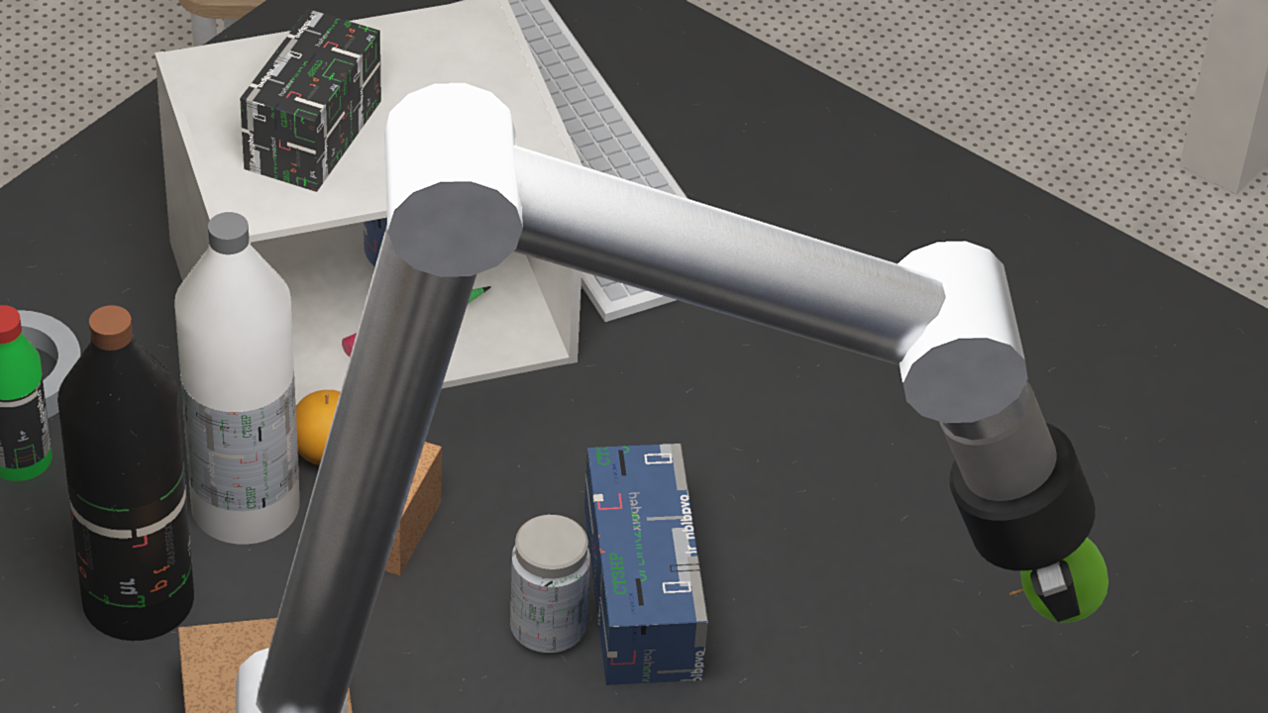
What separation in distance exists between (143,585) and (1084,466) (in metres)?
0.789

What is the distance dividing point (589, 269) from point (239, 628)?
2.214 feet

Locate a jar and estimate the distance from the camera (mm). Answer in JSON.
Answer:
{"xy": [550, 583], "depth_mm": 2464}

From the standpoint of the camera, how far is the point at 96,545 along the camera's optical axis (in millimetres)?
2444

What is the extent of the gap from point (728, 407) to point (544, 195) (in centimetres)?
87.4

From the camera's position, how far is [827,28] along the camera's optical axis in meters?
4.355

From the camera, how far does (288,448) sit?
8.357 feet

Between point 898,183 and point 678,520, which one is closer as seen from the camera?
point 678,520

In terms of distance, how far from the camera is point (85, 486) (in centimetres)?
240.0

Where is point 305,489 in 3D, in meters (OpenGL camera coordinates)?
(-0.269, -0.109, -2.637)

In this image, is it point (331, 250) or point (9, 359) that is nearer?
point (9, 359)

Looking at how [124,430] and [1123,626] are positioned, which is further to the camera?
[1123,626]

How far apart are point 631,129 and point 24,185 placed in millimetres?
548

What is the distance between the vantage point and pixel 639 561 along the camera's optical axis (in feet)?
8.211

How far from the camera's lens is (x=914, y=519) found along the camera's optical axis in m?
2.644

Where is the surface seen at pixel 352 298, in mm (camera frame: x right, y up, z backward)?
(-243, 50, -2783)

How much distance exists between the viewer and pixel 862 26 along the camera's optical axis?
4361 mm

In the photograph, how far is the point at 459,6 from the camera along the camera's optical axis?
8.980ft
